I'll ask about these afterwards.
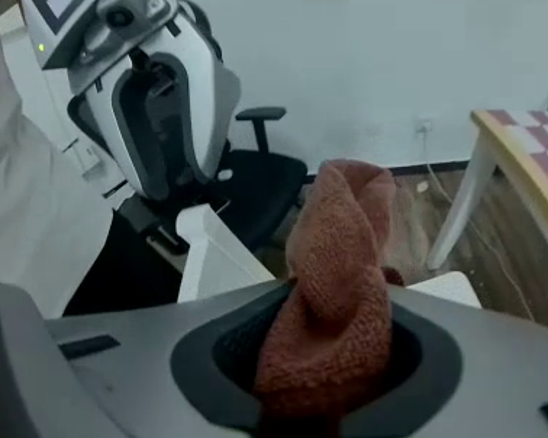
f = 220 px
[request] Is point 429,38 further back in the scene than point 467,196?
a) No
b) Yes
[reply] b
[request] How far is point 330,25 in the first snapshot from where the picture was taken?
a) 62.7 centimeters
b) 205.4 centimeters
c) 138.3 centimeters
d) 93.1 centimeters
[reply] a
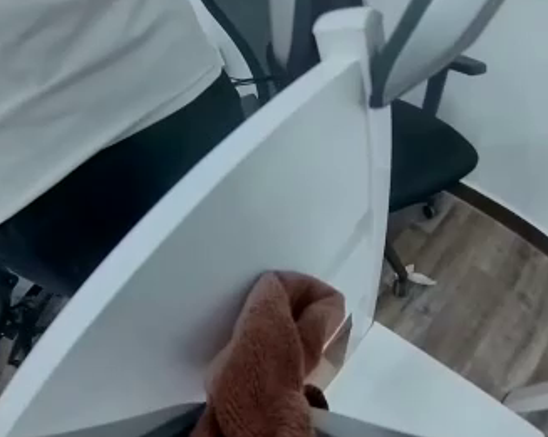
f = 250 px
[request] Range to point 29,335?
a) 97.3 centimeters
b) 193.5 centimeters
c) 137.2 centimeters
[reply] a
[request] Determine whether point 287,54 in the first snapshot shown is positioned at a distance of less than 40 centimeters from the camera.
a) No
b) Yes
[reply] a
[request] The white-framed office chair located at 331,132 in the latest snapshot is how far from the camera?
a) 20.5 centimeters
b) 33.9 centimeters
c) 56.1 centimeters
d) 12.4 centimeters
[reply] d
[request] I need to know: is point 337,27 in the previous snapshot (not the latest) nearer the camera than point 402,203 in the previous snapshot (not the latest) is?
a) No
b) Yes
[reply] b
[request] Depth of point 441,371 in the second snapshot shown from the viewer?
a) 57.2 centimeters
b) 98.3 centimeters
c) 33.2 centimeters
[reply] c
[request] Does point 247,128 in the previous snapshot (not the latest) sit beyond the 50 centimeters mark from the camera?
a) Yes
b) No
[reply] a
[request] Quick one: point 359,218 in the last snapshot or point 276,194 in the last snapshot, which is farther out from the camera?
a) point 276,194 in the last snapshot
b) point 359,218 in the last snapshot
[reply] b
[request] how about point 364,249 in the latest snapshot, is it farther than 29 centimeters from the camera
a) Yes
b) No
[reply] b
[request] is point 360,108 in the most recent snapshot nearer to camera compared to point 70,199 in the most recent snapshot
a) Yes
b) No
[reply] a
